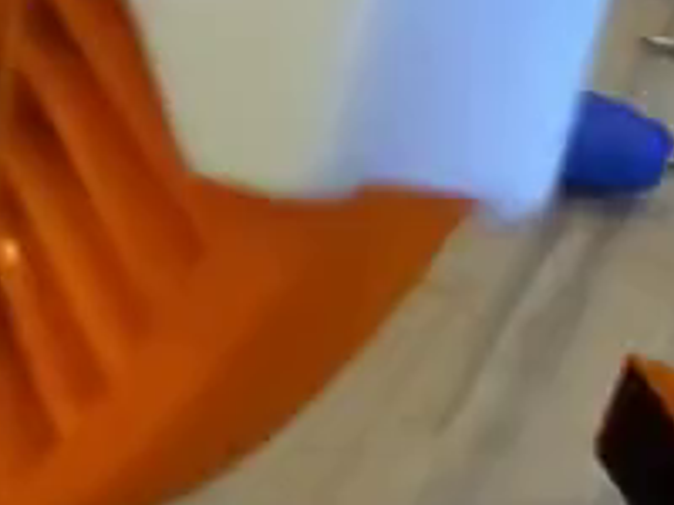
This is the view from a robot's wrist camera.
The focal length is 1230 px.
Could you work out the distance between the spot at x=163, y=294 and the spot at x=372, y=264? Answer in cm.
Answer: 1.9 centimetres.
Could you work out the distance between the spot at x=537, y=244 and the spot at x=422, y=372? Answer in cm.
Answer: 12.8 centimetres.
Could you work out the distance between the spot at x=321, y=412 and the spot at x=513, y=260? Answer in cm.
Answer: 15.6 centimetres.
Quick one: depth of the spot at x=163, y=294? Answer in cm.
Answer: 11.4 centimetres.
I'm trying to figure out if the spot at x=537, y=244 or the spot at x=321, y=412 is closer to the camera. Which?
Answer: The spot at x=321, y=412.
